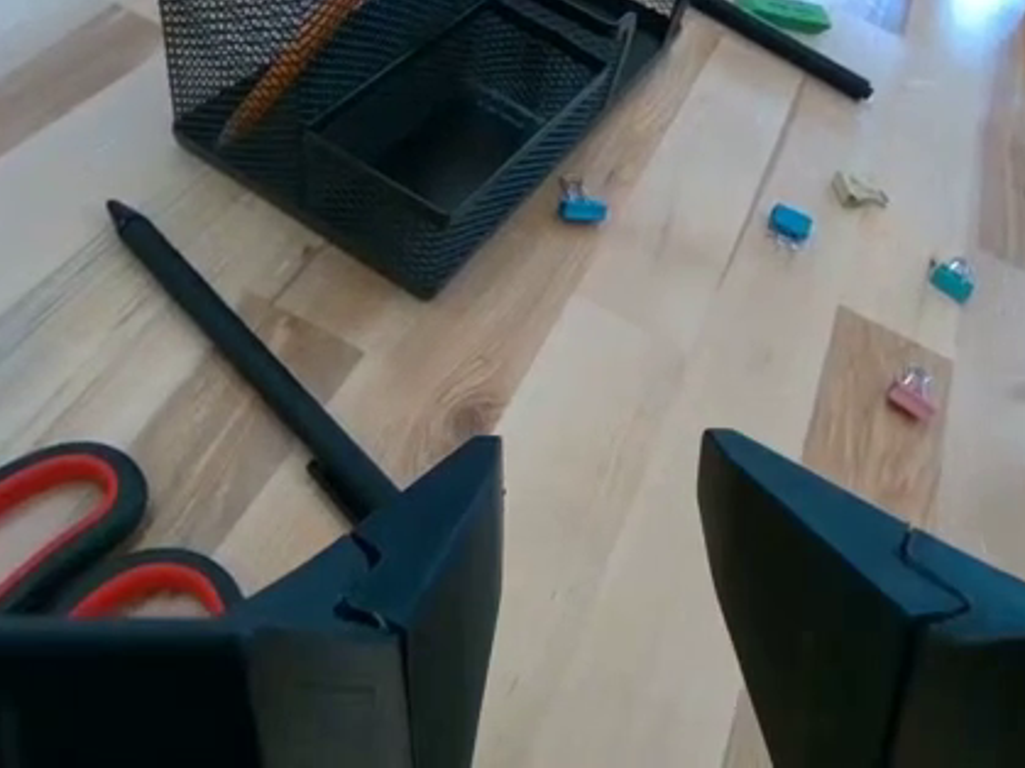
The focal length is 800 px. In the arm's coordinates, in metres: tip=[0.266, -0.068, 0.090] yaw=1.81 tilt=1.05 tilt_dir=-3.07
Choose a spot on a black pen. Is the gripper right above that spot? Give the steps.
Black pen: pixel (346, 473)
Going straight down, the gripper lands at: (453, 675)
Error right in the picture ~ -0.032 m
Error up in the picture ~ 0.046 m
Picture right, in the arm's axes = (cos(yaw), sin(yaw)) = (cos(1.81), sin(1.81)) = (-0.237, 0.972)
Picture up, in the arm's axes = (-sin(yaw), cos(yaw)) = (-0.972, -0.237)
Move = error right * picture right + error up * picture up = -0.032 * (-0.237, 0.972) + 0.046 * (-0.972, -0.237) = (-0.037, -0.042) m
New position = tip + move = (0.266, -0.068) + (-0.037, -0.042) = (0.229, -0.110) m
Distance to move = sqrt((-0.037)**2 + (-0.042)**2) = 0.056 m
Lined up (within 0.02 m)? 0.056 >= 0.02, so no
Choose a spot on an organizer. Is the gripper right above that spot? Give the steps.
Organizer: pixel (488, 45)
Going straight down, the gripper lands at: (453, 675)
Error right in the picture ~ -0.008 m, ignoring height (the point only appears right of the landing spot because of the viewpoint)
Error up in the picture ~ 0.219 m
Picture right, in the arm's axes = (cos(yaw), sin(yaw)) = (cos(1.81), sin(1.81)) = (-0.237, 0.972)
Picture up, in the arm's axes = (-sin(yaw), cos(yaw)) = (-0.972, -0.237)
Move = error right * picture right + error up * picture up = -0.008 * (-0.237, 0.972) + 0.219 * (-0.972, -0.237) = (-0.211, -0.060) m
New position = tip + move = (0.266, -0.068) + (-0.211, -0.060) = (0.055, -0.128) m
Distance to move = sqrt((-0.211)**2 + (-0.060)**2) = 0.219 m
Lined up (within 0.02 m)? 0.219 >= 0.02, so no
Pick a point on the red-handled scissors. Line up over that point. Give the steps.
Red-handled scissors: pixel (69, 583)
Going straight down, the gripper lands at: (453, 675)
Error right in the picture ~ -0.088 m
Error up in the picture ~ 0.012 m
Picture right, in the arm's axes = (cos(yaw), sin(yaw)) = (cos(1.81), sin(1.81)) = (-0.237, 0.972)
Picture up, in the arm's axes = (-sin(yaw), cos(yaw)) = (-0.972, -0.237)
Move = error right * picture right + error up * picture up = -0.088 * (-0.237, 0.972) + 0.012 * (-0.972, -0.237) = (0.009, -0.088) m
New position = tip + move = (0.266, -0.068) + (0.009, -0.088) = (0.275, -0.156) m
Distance to move = sqrt(0.009**2 + (-0.088)**2) = 0.088 m
Lined up already (within 0.02 m)? 0.088 >= 0.02, so no
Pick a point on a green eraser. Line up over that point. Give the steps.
Green eraser: pixel (781, 11)
Going straight down, the gripper lands at: (453, 675)
Error right in the picture ~ 0.143 m
Error up in the picture ~ 0.330 m
Picture right, in the arm's axes = (cos(yaw), sin(yaw)) = (cos(1.81), sin(1.81)) = (-0.237, 0.972)
Picture up, in the arm's axes = (-sin(yaw), cos(yaw)) = (-0.972, -0.237)
Move = error right * picture right + error up * picture up = 0.143 * (-0.237, 0.972) + 0.330 * (-0.972, -0.237) = (-0.355, 0.061) m
New position = tip + move = (0.266, -0.068) + (-0.355, 0.061) = (-0.089, -0.007) m
Distance to move = sqrt((-0.355)**2 + 0.061**2) = 0.360 m
Lined up already (within 0.02 m)? 0.360 >= 0.02, so no
